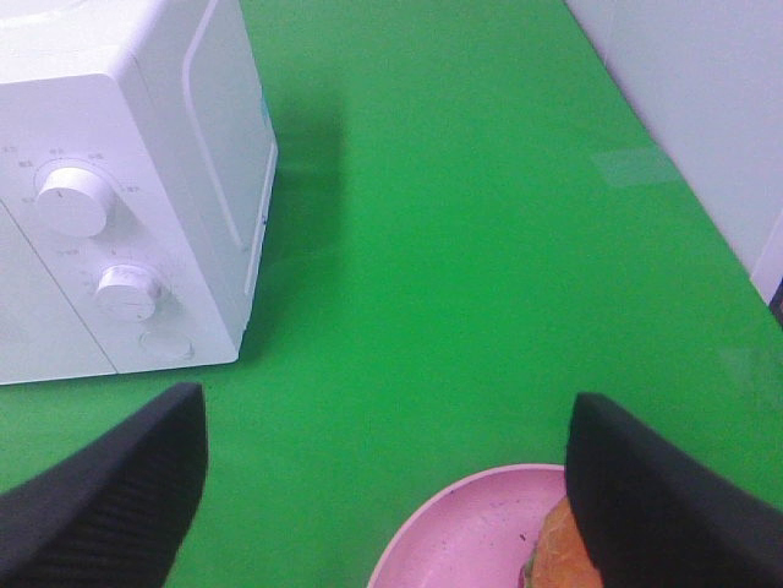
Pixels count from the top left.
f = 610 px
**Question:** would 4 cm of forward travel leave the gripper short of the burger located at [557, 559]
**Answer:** yes

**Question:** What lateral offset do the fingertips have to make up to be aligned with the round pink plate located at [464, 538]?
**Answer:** 4.7 cm right

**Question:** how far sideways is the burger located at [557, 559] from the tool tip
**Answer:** 7.5 cm right

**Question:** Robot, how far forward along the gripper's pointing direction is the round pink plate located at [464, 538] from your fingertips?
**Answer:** about 18.3 cm

